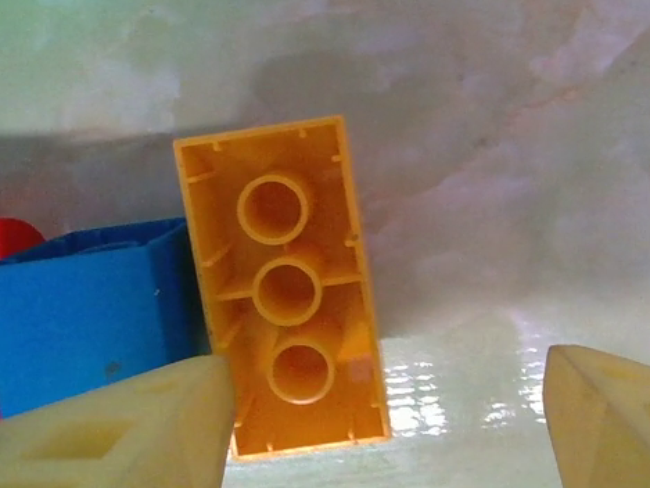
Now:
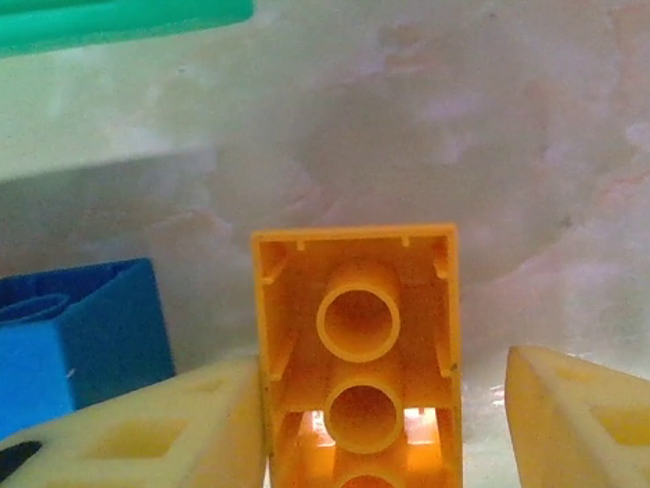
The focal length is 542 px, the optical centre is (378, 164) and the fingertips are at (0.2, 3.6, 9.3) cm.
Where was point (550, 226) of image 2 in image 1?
[468, 146]
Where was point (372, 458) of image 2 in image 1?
[297, 329]
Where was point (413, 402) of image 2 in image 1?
[331, 280]
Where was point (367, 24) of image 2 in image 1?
out of view
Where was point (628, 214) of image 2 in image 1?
[534, 135]
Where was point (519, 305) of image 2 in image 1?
[442, 215]
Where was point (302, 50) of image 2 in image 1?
out of view
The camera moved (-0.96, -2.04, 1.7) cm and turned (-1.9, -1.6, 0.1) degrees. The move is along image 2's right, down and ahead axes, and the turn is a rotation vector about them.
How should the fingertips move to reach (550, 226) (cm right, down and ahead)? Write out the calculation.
Same point in image 1: (468, 146)
Lens distortion: small
Corrected for the turn = (468, 146) rotated by (1.9, 1.6, -0.1) degrees = (484, 128)
Disparity in y = 128 - 226 = -98 px
Pixels from centre = 128 - 164 = -36 px
Depth = (focal length · move down - pixels from centre · move ahead) / disparity = (542 · (-2.04) - (-36) · 1.7) / (-98) = (-1105.68 - (-61.2)) / (-98) = -1044.48 / (-98) = 10.7 cm
Right of the camera = (x - centre x) · depth / focal length = (550 - 378) · 10.7 / 542 = 3.4 cm
Down from the camera = (y - centre y) · depth / focal length = (226 - 164) · 10.7 / 542 = 1.2 cm
From the fingertips = (right, down, depth) - fingertips = (3.4, 1.2, 10.7) - (0.2, 3.6, 9.3) = (3.2, -2.4, 1.4) cm
Is that point where the fingertips would close? no
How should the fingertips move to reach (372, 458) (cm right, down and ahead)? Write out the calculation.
Same point in image 1: (297, 329)
Lens distortion: small
Corrected for the turn = (297, 329) rotated by (1.9, 1.6, -0.1) degrees = (313, 309)
Disparity in y = 309 - 458 = -149 px
Pixels from centre = 309 - 164 = 145 px
Depth = (focal length · move down - pixels from centre · move ahead) / disparity = (542 · (-2.04) - 145 · 1.7) / (-149) = (-1105.68 - 246.5) / (-149) = -1352.18 / (-149) = 9.1 cm
Right of the camera = (x - centre x) · depth / focal length = (372 - 378) · 9.1 / 542 = -0.1 cm
Down from the camera = (y - centre y) · depth / focal length = (458 - 164) · 9.1 / 542 = 4.9 cm
From the fingertips = (right, down, depth) - fingertips = (-0.1, 4.9, 9.1) - (0.2, 3.6, 9.3) = (-0.3, 1.3, -0.2) cm
Is that point where the fingertips would close? maybe
